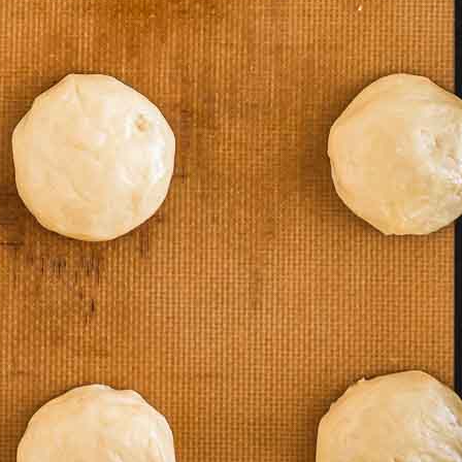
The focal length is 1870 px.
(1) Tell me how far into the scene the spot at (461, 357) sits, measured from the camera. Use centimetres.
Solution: The camera is 62.1 cm from the spot at (461, 357).
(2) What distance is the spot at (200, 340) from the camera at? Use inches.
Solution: It's roughly 24.5 in from the lens.
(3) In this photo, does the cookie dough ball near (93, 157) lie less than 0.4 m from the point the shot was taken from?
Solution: No
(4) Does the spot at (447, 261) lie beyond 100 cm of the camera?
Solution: No
